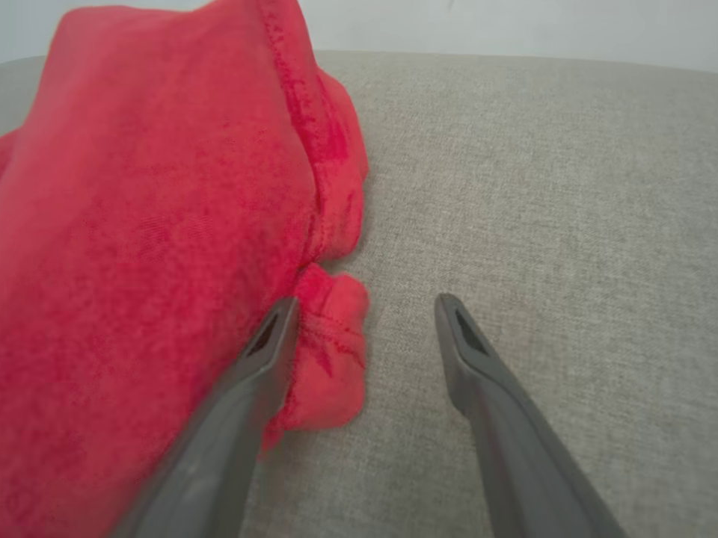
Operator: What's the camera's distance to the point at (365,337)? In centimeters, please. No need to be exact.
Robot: 12 cm
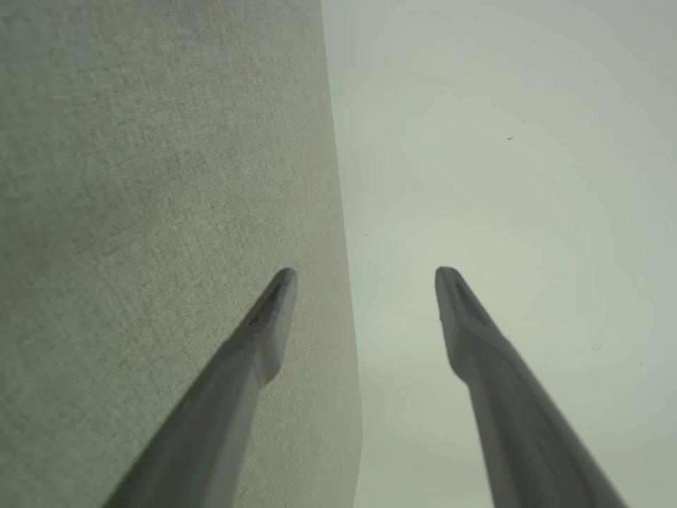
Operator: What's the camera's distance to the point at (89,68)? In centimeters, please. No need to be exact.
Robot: 11 cm
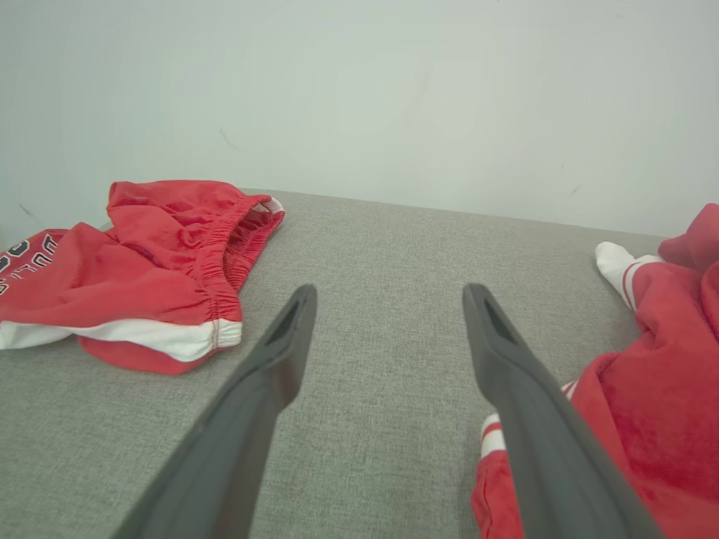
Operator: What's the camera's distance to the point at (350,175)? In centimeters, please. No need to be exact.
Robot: 63 cm
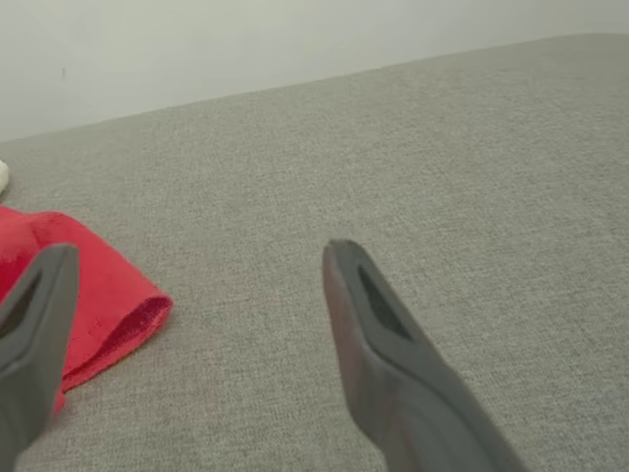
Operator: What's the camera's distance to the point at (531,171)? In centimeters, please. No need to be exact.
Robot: 31 cm
